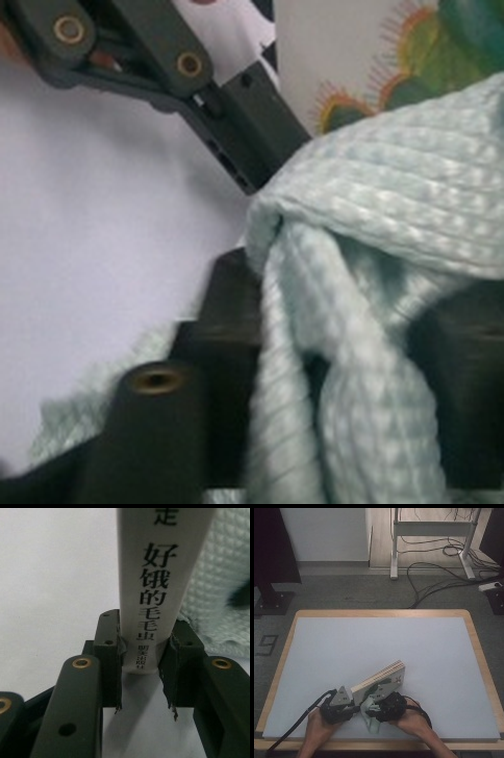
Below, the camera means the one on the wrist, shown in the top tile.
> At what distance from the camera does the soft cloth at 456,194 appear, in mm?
67 millimetres
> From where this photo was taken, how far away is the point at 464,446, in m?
0.060 metres
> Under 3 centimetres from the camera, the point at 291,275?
no
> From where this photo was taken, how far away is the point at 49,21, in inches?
4.0 inches
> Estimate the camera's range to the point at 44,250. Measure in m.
0.145 metres
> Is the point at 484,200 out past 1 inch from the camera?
yes
